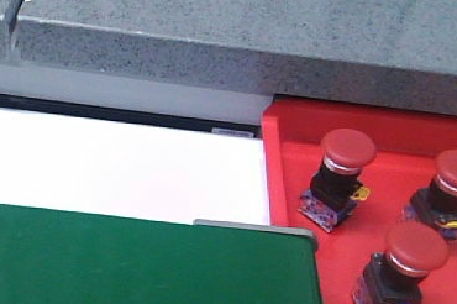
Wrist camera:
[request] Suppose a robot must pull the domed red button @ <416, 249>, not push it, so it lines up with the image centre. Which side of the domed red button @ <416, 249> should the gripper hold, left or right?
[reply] left
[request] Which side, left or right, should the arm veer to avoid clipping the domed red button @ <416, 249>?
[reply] left
